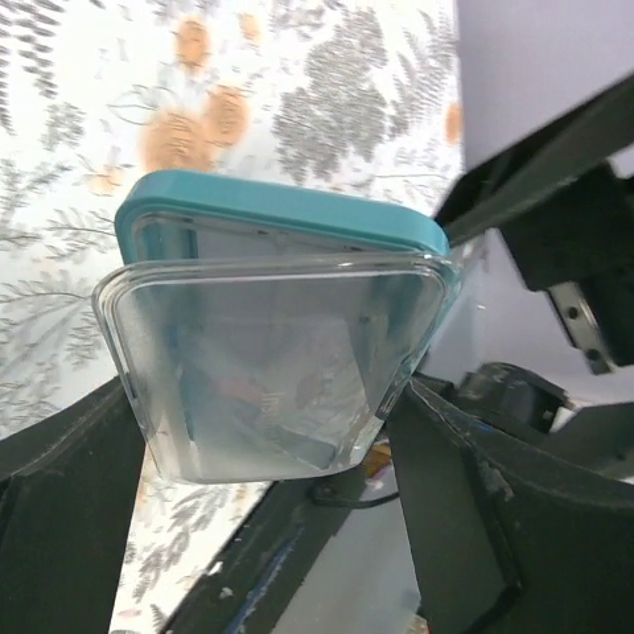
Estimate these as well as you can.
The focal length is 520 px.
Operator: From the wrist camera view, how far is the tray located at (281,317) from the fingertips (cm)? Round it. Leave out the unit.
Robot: 5
